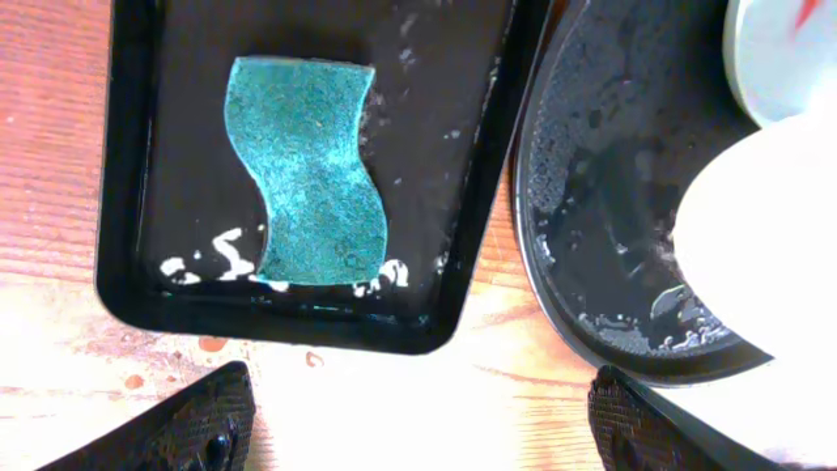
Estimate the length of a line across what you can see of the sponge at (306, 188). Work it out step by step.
Physical size ≈ 12.7 cm
Endpoints: (296, 58), (314, 284)
Size in pixels = √((314 - 296)² + (284 - 58)²) = 227 px
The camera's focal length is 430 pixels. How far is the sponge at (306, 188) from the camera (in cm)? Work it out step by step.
Depth = focal length · physical size / size in pixels = 430 · 12.7 / 227 = 24.1 cm
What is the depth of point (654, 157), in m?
0.295
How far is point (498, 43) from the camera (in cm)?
24.8
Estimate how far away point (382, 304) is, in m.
0.276
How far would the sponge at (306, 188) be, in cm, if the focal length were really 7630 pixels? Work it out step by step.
Depth = focal length · physical size / size in pixels = 7630 · 12.7 / 227 = 426.9 cm
